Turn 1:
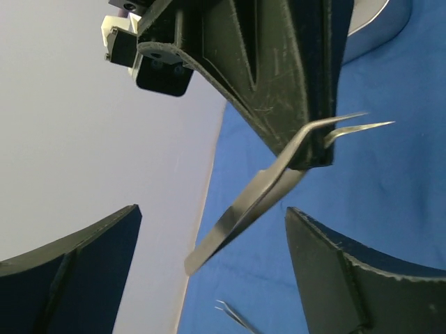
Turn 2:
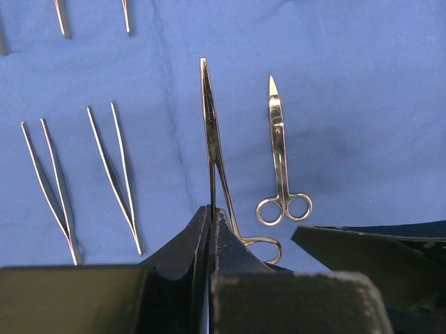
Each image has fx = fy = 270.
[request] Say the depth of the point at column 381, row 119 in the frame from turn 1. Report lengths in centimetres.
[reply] 28.8 cm.
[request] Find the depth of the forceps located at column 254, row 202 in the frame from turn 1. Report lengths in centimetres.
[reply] 10.2 cm.
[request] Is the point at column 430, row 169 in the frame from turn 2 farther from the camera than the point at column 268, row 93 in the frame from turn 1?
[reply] Yes.
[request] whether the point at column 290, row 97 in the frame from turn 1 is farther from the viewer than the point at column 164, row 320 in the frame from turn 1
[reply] No.
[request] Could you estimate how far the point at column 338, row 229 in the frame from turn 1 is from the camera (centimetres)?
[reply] 29.4 cm.
